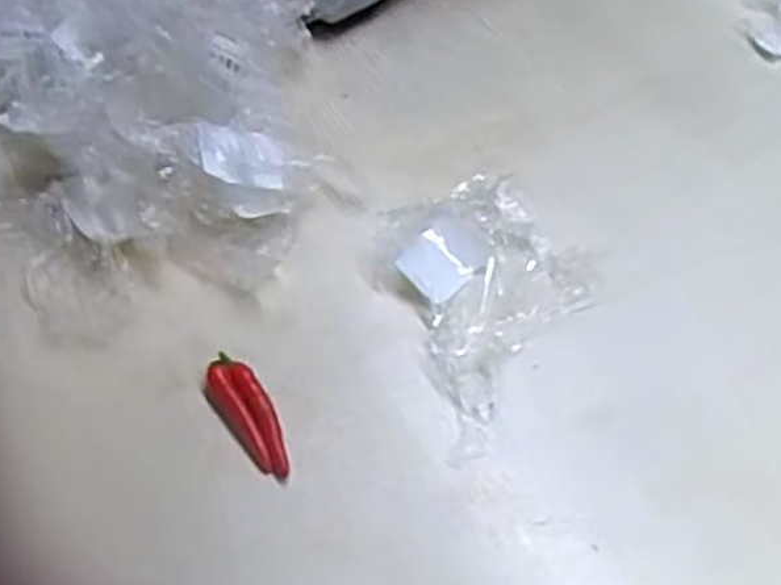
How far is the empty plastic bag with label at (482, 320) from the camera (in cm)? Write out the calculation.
Endpoints: (382, 221), (482, 452)
Physical size ≈ 15.0 cm
Size in the image = sqrt((482 - 382)^2 + (452 - 221)^2) = 252 px
Focal length ≈ 930 px
Distance = focal length * physical size / size in the image = 930 * 15.0 / 252 = 55.4 cm
